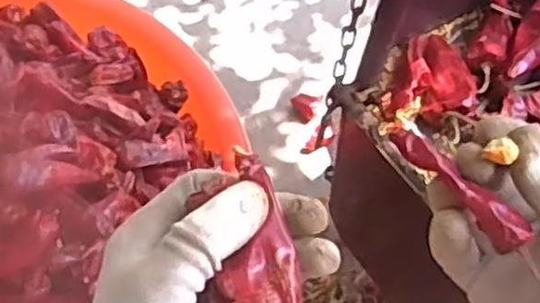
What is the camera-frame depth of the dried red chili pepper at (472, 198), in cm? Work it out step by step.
Opposite edges: (401, 129), (519, 248)
Real span across the view ≈ 7.2 cm
Span in the image = √((519 - 401)² + (248 - 129)²) = 168 px
Focal length ≈ 690 px
Distance = focal length × real span / span in the image = 690 × 7.2 / 168 = 29.6 cm
